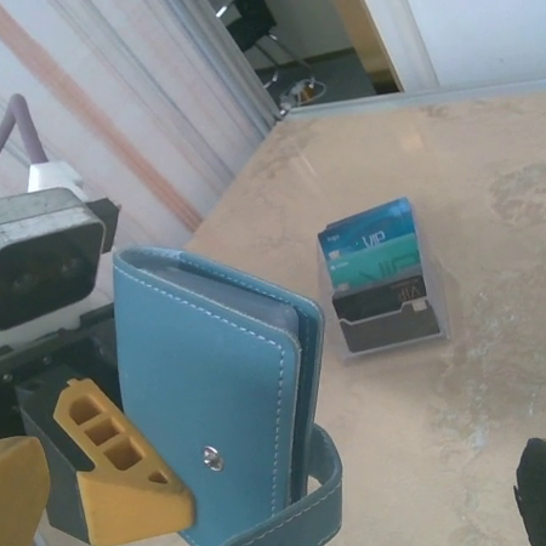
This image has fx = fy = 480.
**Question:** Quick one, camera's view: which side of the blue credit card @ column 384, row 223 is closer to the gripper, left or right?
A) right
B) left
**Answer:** B

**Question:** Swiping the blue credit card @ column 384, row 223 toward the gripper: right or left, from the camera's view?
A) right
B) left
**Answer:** B

